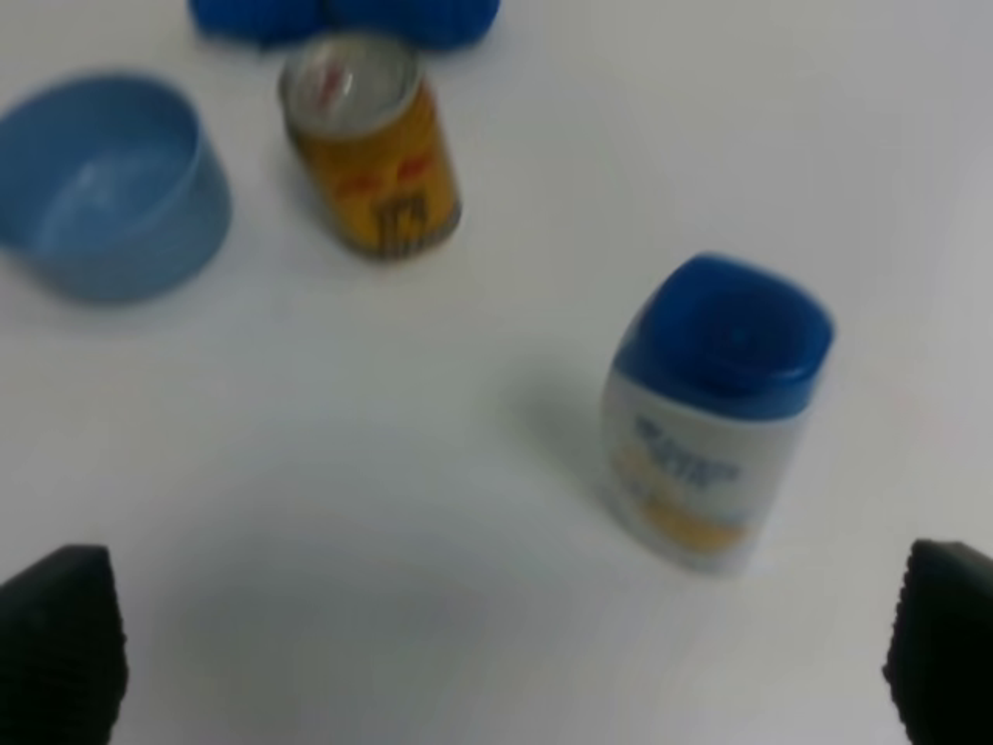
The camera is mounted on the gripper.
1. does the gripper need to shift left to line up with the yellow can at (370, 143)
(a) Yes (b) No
(a) Yes
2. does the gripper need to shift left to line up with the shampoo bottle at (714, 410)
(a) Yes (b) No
(b) No
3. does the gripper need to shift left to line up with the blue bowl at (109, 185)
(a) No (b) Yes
(b) Yes
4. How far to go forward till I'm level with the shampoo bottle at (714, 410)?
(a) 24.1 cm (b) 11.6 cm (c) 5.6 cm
(b) 11.6 cm
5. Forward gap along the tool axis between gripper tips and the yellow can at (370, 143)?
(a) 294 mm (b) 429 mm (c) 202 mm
(a) 294 mm
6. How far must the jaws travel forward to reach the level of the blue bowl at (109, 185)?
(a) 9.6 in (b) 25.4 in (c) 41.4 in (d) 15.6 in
(d) 15.6 in
